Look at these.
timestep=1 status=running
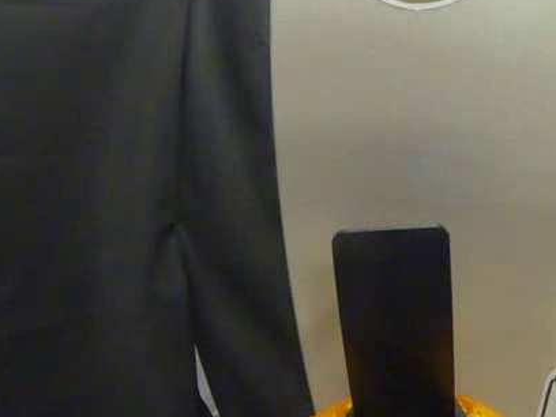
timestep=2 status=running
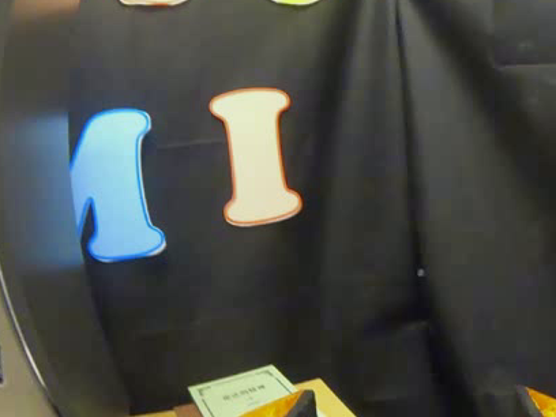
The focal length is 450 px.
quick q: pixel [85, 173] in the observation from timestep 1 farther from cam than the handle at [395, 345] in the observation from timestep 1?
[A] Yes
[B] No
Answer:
A
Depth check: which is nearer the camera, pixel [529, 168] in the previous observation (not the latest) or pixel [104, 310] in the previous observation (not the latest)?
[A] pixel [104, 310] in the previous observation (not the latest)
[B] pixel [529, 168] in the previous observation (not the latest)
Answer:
B
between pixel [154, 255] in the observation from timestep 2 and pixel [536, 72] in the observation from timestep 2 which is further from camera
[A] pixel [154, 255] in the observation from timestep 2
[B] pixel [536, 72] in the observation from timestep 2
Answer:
A
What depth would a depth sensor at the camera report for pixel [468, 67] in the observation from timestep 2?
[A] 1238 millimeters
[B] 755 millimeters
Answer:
B
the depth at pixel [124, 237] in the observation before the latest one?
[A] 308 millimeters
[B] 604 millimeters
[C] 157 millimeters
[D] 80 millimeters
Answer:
B
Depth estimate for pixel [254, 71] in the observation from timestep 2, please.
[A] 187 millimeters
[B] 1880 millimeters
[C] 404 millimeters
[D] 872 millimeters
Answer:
D
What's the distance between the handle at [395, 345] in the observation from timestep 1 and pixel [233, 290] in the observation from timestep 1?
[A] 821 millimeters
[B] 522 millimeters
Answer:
B
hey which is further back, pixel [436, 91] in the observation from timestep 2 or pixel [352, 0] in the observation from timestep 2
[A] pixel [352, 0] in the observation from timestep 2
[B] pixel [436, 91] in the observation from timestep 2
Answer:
A
